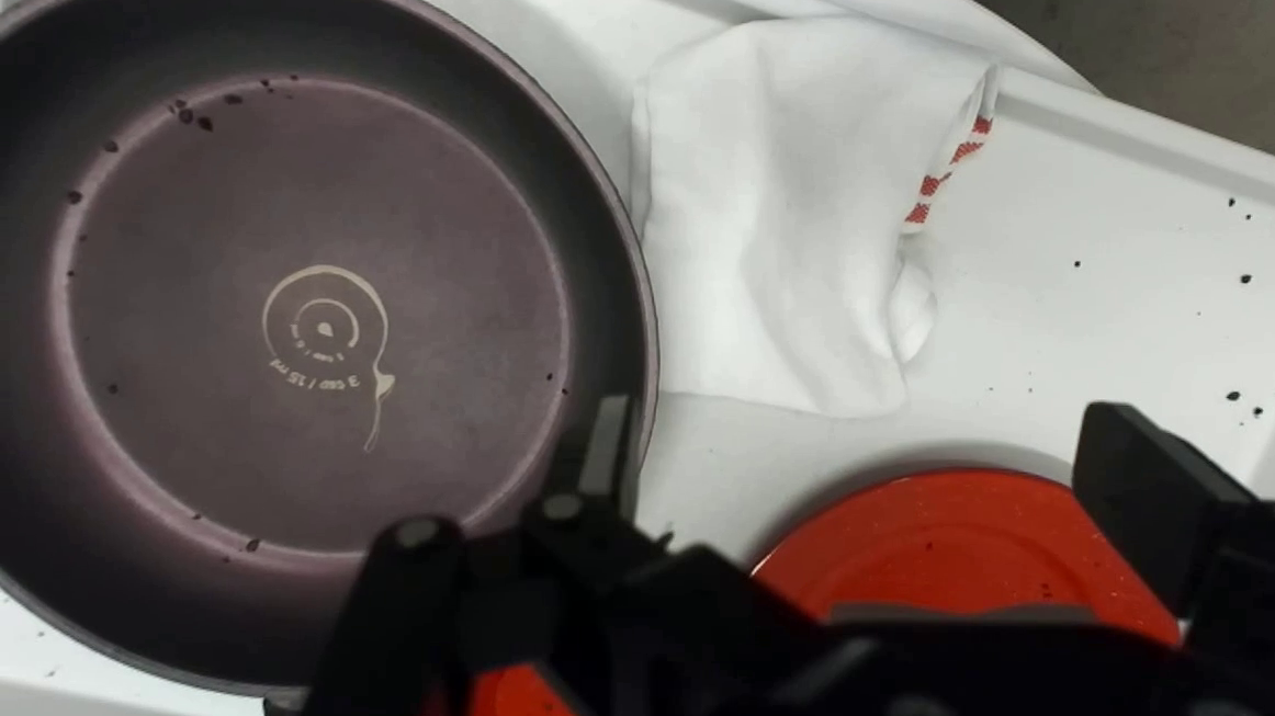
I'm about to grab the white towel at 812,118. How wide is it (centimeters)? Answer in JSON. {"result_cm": 13.9}
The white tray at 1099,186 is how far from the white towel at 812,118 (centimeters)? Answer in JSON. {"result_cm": 14.7}
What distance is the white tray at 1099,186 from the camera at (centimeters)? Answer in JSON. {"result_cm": 39.4}
